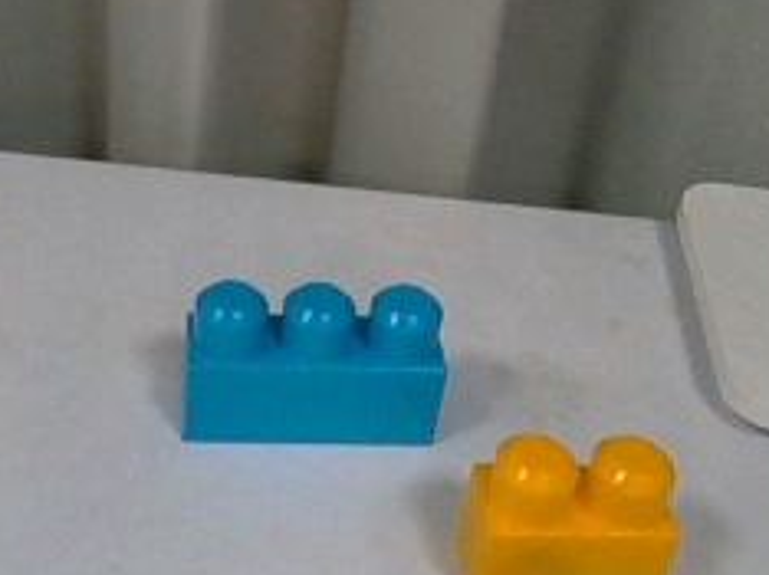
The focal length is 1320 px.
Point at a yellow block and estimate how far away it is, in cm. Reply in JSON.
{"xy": [570, 524], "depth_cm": 42.5}
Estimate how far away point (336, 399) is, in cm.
49.3
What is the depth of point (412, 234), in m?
0.636
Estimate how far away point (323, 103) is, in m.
0.748
